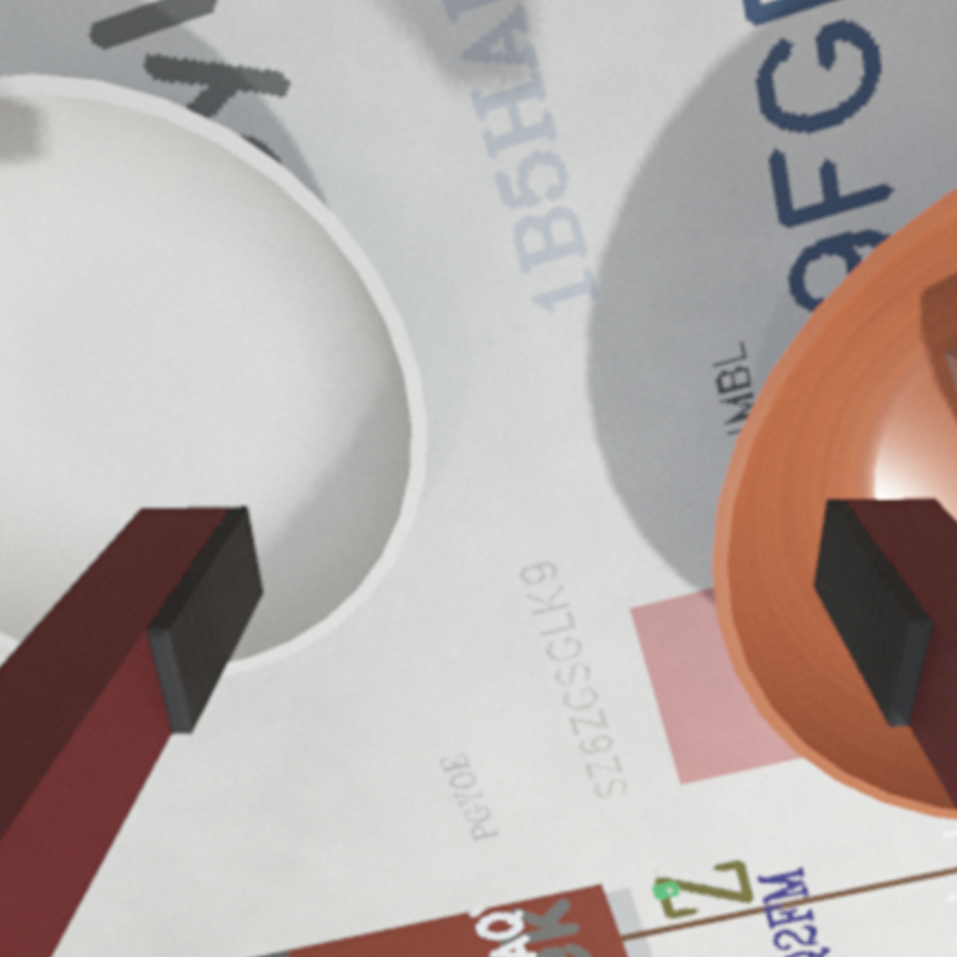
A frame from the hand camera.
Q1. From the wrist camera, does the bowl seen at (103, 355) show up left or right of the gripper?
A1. left

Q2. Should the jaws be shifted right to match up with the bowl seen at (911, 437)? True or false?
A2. true

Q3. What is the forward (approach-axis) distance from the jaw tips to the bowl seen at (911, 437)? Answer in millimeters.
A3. 81 mm

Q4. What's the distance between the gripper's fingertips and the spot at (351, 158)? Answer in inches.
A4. 4.0 in

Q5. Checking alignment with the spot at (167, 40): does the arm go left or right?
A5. left

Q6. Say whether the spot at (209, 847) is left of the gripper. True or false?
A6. true

